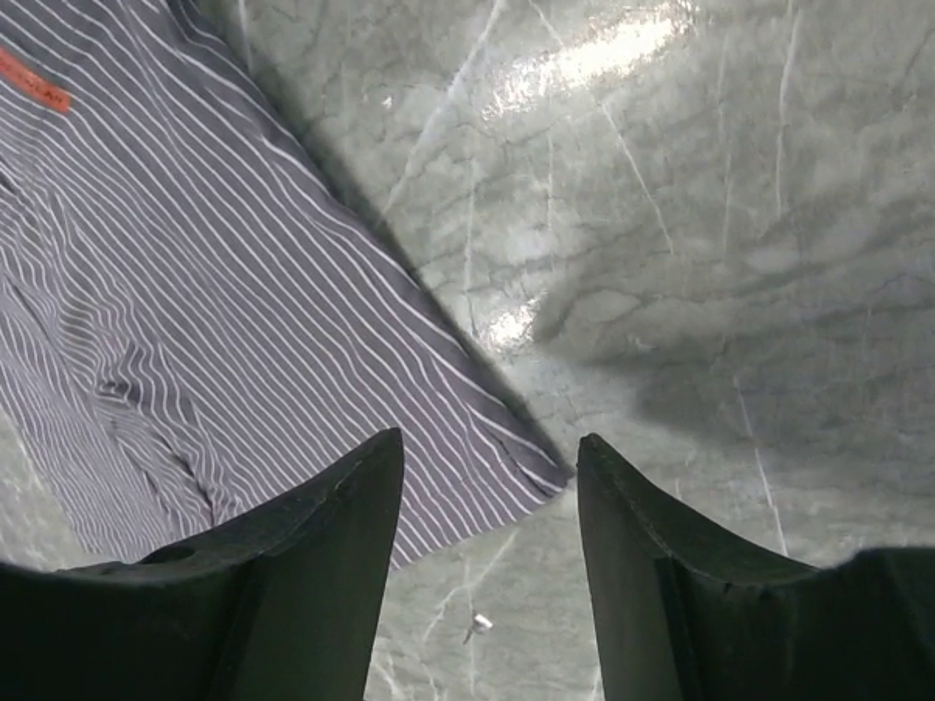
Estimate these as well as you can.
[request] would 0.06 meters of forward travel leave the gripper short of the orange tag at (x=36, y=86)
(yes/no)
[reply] Yes.
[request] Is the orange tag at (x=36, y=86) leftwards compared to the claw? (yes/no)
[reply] Yes.
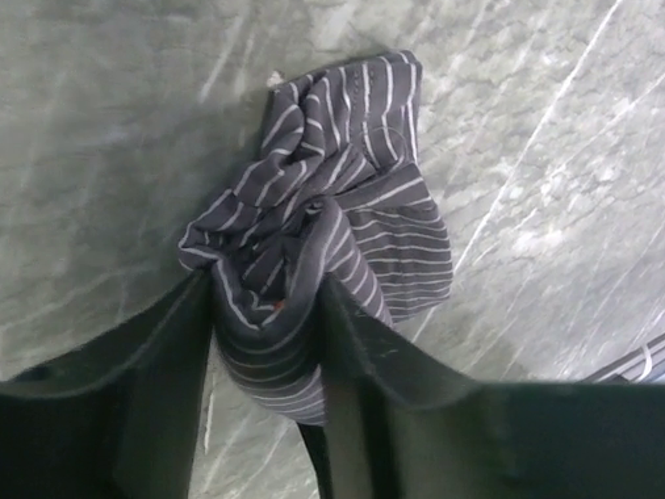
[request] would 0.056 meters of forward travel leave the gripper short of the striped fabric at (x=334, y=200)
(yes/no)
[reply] No.
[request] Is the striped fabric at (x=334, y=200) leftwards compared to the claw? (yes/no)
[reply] No.
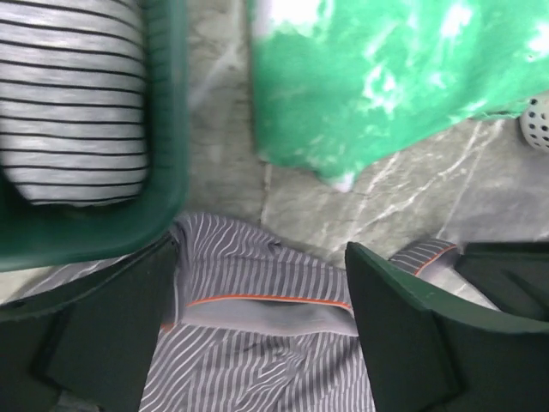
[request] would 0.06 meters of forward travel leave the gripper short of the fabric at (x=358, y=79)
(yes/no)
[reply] Yes.
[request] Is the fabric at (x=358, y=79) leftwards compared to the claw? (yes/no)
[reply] No.
